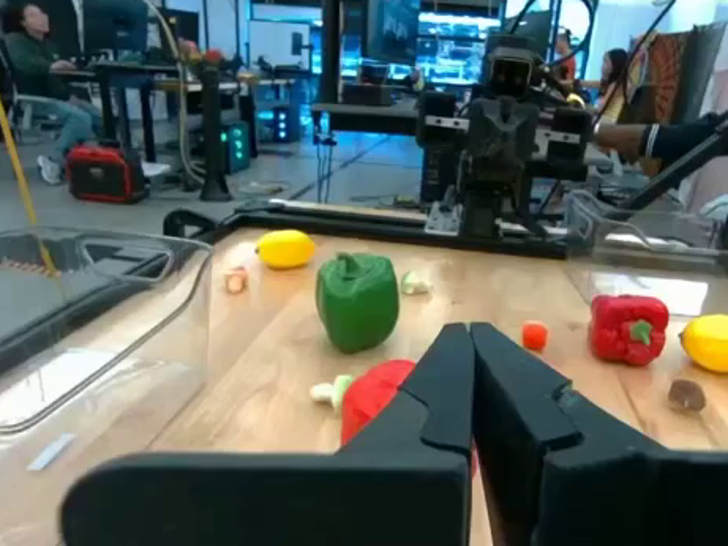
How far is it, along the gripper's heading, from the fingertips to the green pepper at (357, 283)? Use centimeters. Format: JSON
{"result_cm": 31}
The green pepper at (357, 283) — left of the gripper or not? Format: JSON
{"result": true}
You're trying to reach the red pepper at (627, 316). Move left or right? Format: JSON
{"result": "right"}
